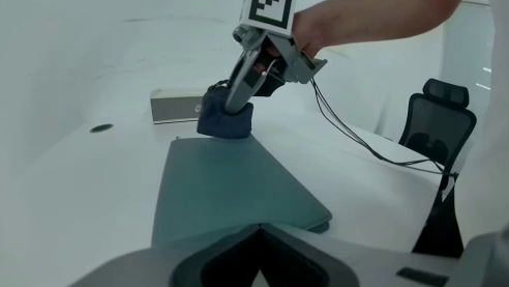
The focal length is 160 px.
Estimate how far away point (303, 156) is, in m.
0.26
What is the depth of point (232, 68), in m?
0.53
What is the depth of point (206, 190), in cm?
15.4
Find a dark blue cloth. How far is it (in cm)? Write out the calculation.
Pixel: (216, 123)
Opposite edges: (202, 108), (251, 118)
Apparent size = sqrt((251 - 202)**2 + (118 - 108)**2) = 50 px
Physical size ~ 7.5 cm
Distance = focal length * physical size / apparent size = 160 * 7.5 / 50 = 24.0 cm
